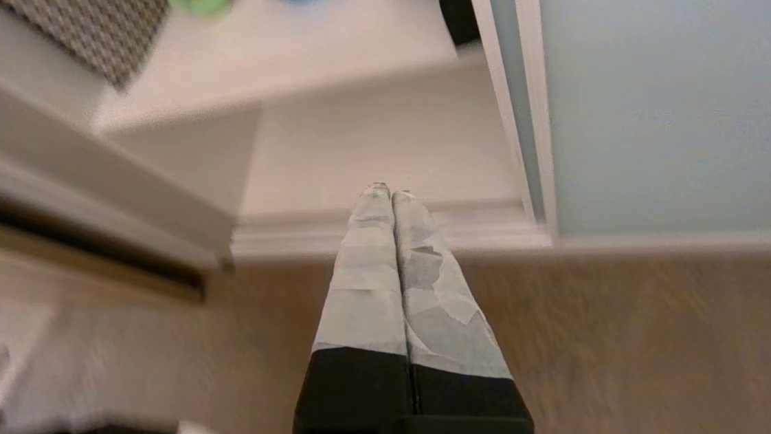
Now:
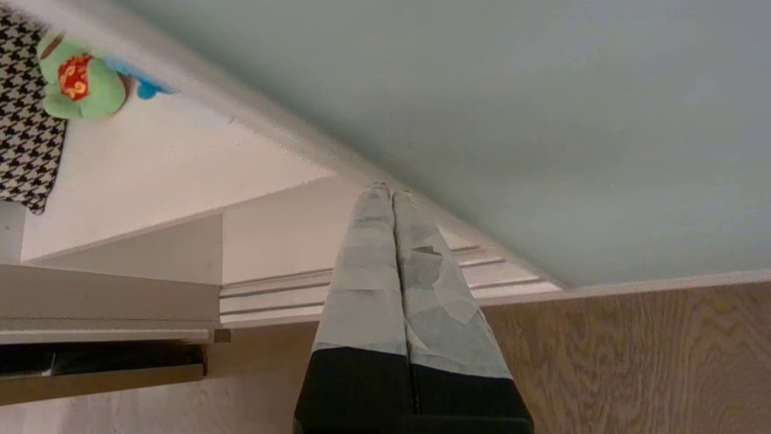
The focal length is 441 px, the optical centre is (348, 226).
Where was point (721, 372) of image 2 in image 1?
[669, 327]
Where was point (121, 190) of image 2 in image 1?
[208, 72]
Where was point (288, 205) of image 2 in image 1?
[316, 153]
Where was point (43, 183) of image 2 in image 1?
[131, 63]
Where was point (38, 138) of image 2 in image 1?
[139, 23]
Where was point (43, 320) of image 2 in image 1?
[93, 189]
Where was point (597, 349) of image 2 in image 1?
[570, 302]
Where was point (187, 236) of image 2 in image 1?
[221, 161]
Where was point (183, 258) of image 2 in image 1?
[214, 180]
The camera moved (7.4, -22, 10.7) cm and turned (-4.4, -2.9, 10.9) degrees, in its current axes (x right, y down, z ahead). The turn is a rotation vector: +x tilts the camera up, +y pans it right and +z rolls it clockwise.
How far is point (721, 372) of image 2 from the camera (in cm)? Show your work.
Same point in image 1: (669, 327)
Lens distortion: small
Corrected for the turn = (669, 327) rotated by (4.4, 2.9, -10.9) degrees = (712, 229)
Parallax in y = 229 - 372 = -143 px
Pixels from centre = 229 - 226 = 3 px
Depth = (focal length * move down - pixels from centre * move ahead) / parallax = (441 * (-22) - 3 * 10.7) / (-143) = (-9702 - 32.1) / (-143) = -9734.1 / (-143) = 68.1 cm
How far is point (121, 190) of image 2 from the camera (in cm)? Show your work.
Same point in image 1: (208, 72)
Lens distortion: small
Corrected for the turn = (208, 72) rotated by (4.4, 2.9, -10.9) degrees = (199, 64)
Parallax in y = 64 - 190 = -126 px
Pixels from centre = 64 - 226 = -162 px
Depth = (focal length * move down - pixels from centre * move ahead) / parallax = (441 * (-22) - (-162) * 10.7) / (-126) = (-9702 - (-1733.4)) / (-126) = -7968.6 / (-126) = 63.2 cm
